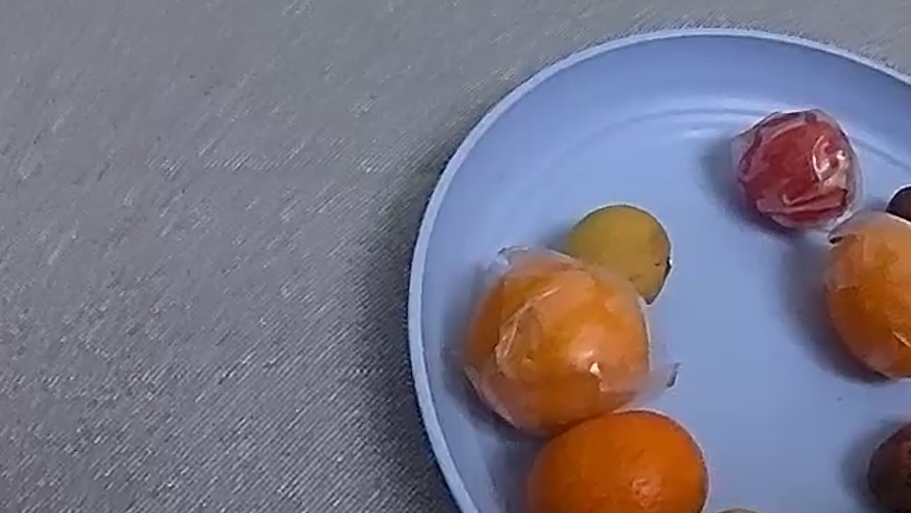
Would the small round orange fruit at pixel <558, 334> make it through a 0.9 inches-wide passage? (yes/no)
No
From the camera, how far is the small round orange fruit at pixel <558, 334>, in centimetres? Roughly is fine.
Roughly 21 centimetres
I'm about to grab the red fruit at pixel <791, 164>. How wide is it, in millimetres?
Roughly 32 millimetres
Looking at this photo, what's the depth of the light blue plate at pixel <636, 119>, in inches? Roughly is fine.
Roughly 11 inches
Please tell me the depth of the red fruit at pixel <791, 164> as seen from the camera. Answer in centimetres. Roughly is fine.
Roughly 26 centimetres
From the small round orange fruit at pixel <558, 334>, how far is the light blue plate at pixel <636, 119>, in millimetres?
Roughly 95 millimetres
